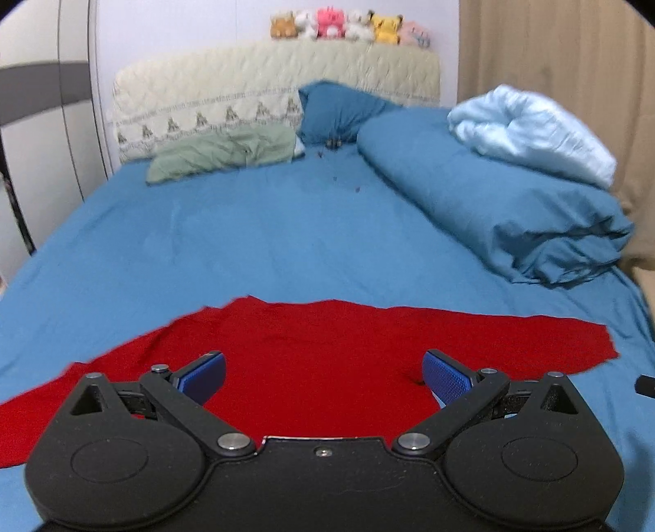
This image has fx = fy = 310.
- farther item, the blue bedsheet at (253,237) vs the spot at (320,42): The spot at (320,42).
- camera-to-red sweater at (311,361) distance: 14.4 inches.
- depth to the spot at (452,379): 4.2 inches.
- farther from camera (the spot at (438,126) vs the spot at (371,289)): The spot at (438,126).
- distance from camera to the spot at (393,30): 45.8 inches.
- the spot at (491,127) distance from viewpoint: 20.8 inches.
- camera-to-spot at (538,208) distance: 17.0 inches.
